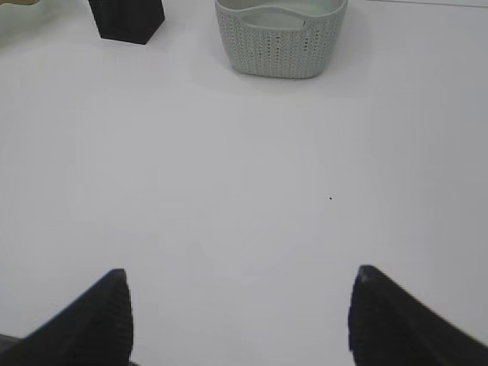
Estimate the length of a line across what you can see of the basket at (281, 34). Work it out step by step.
Actual size ~ 13.3 cm
Opposite edges: (222, 39), (336, 39)
Size in pixels = 336 - 222 = 114 px
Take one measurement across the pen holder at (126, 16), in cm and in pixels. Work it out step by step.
Actual size ~ 8.9 cm
Opposite edges: (95, 22), (162, 22)
Size in pixels = 162 - 95 = 67 px
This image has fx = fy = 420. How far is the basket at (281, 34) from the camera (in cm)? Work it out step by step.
Depth = focal length * actual size / size in pixels = 420 * 13.3 / 114 = 49.0 cm
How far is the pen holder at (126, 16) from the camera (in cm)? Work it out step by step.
Depth = focal length * actual size / size in pixels = 420 * 8.9 / 67 = 55.8 cm
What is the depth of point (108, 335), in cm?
9.9
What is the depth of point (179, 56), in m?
0.56
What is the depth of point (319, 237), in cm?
37.8
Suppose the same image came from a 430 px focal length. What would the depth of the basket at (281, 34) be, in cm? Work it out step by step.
Depth = focal length * actual size / size in pixels = 430 * 13.3 / 114 = 50.2 cm
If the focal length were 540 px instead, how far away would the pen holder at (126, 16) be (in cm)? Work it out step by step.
Depth = focal length * actual size / size in pixels = 540 * 8.9 / 67 = 71.7 cm
